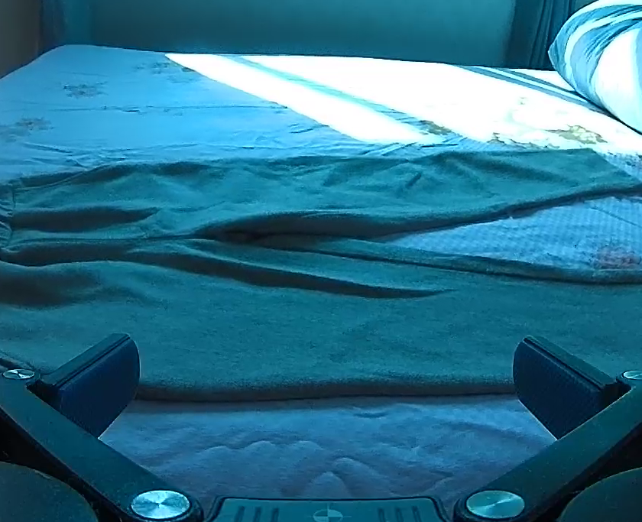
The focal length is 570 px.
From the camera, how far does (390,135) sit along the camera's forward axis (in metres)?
0.86

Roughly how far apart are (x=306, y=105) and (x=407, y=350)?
26.61 inches

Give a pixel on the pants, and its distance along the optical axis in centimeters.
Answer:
[296,279], 47.9 centimeters

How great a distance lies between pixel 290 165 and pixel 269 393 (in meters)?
0.41

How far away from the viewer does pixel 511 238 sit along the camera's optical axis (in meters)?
0.59

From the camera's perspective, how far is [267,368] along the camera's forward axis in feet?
1.23

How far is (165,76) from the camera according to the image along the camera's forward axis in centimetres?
118.6

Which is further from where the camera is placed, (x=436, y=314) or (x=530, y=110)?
(x=530, y=110)

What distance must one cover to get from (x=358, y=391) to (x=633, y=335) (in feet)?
0.83

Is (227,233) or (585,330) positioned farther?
(227,233)

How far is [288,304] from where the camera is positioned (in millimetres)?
453

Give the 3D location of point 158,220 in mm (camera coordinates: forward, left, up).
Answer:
(547, 160, 38)

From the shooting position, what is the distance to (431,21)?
185.4 centimetres

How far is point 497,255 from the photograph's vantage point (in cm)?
55.5

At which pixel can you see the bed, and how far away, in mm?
[252, 447], 316 mm

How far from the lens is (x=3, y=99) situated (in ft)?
3.05

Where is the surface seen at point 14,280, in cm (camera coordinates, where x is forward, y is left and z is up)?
(44.2, 26.3, -2.2)

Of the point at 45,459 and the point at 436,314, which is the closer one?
the point at 45,459

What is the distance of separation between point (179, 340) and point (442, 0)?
1.80 m
